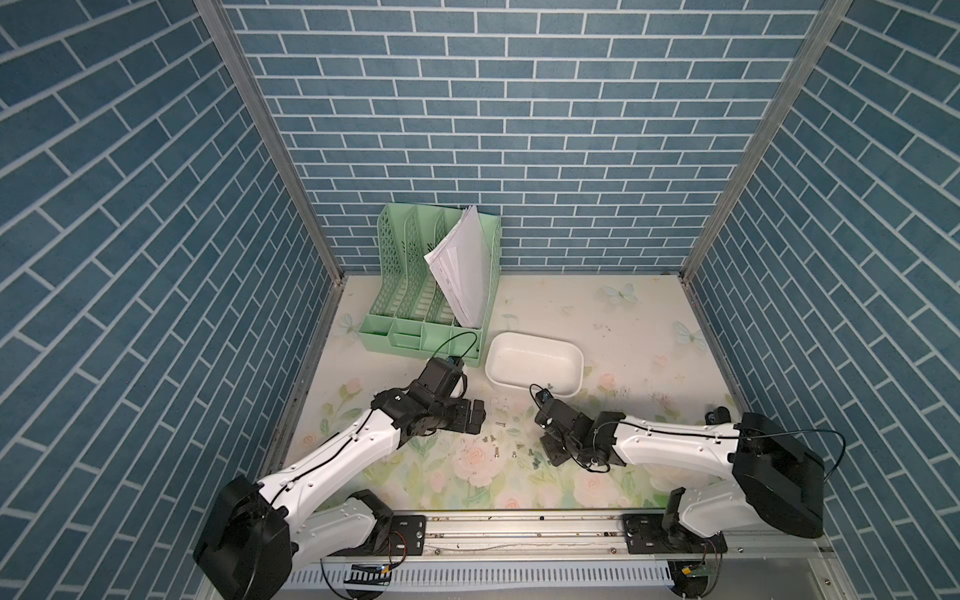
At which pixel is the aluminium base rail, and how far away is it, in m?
(579, 555), 0.734 m
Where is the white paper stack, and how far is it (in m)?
(459, 263), 0.923 m
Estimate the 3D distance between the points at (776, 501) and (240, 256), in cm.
101.8
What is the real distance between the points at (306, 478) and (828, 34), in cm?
120.0
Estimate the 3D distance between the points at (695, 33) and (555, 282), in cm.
70.1
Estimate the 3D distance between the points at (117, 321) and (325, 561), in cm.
56.3
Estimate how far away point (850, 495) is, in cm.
69.8
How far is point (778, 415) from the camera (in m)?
0.88
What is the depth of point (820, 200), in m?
0.76
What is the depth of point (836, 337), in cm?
72.3
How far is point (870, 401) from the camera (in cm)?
65.8
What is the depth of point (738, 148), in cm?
94.2
